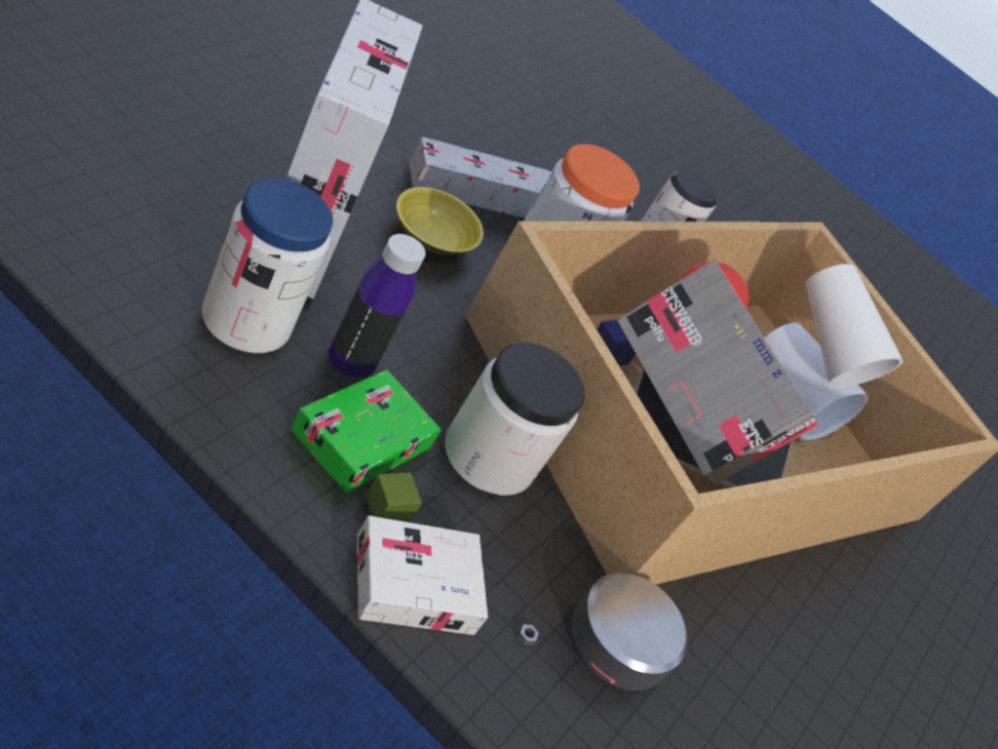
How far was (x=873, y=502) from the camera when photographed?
1022mm

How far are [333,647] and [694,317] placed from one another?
1062mm

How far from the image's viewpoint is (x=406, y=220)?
1105 mm

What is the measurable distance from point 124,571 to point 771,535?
1.135m

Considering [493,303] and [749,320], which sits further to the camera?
[493,303]

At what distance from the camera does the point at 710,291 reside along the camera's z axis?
3.178 ft

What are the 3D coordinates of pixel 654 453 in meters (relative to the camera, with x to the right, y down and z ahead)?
(0.117, 0.060, 0.862)

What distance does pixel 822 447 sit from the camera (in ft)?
3.766

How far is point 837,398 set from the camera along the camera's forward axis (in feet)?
3.571

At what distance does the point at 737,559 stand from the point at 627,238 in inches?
12.02

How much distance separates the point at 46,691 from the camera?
5.186ft

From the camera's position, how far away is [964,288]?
1521 millimetres

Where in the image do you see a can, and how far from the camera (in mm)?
[629, 631], 842 mm

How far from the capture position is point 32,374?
1916mm

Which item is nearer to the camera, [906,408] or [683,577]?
[683,577]

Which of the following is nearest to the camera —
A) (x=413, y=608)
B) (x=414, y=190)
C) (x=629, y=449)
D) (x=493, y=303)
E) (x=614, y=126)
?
(x=413, y=608)

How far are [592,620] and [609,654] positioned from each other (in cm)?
2.7

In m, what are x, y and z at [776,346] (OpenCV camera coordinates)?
(0.277, -0.028, 1.140)
